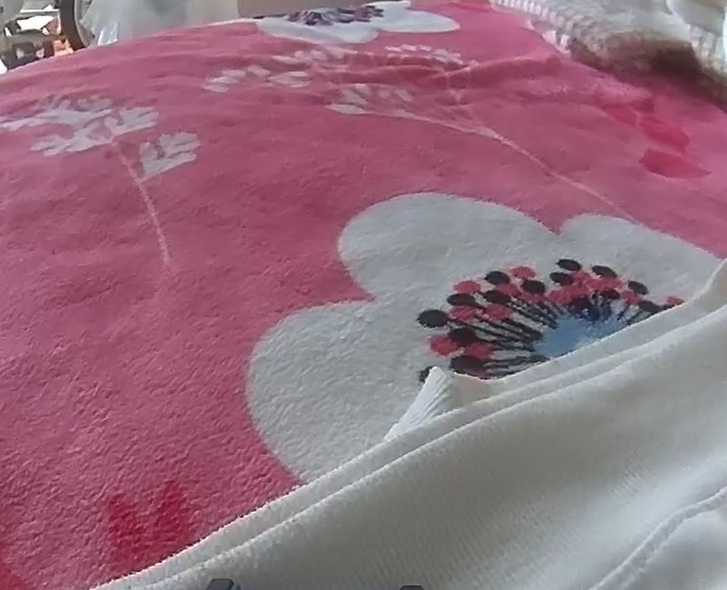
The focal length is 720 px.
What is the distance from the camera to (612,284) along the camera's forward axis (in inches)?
11.54

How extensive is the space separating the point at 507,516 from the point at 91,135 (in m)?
0.32

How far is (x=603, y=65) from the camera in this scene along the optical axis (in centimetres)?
58.7

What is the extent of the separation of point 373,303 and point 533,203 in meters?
0.12

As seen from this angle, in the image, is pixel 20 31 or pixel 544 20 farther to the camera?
pixel 20 31

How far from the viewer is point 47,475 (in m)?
0.19

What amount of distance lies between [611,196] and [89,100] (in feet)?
1.04

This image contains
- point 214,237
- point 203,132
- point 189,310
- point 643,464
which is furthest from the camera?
point 203,132

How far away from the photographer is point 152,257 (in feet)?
0.96

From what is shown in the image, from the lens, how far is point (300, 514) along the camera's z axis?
0.16 metres

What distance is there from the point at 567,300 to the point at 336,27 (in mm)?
415

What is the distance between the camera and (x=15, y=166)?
0.35m

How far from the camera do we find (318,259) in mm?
292

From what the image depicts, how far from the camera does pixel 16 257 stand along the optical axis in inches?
11.34

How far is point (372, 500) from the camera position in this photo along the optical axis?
16.1 centimetres

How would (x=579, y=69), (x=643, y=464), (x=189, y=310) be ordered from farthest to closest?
1. (x=579, y=69)
2. (x=189, y=310)
3. (x=643, y=464)

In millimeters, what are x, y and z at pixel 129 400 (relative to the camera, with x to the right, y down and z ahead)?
(-74, 32, 220)

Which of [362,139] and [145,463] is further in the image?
[362,139]

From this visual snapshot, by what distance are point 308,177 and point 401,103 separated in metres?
0.13

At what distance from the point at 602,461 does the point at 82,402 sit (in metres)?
0.16

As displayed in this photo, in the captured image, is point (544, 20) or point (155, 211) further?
point (544, 20)

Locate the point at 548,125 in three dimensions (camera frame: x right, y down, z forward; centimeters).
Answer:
(12.0, -11.4, 45.7)

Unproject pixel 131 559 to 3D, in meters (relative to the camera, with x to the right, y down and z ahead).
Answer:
(-0.059, 0.066, 0.168)
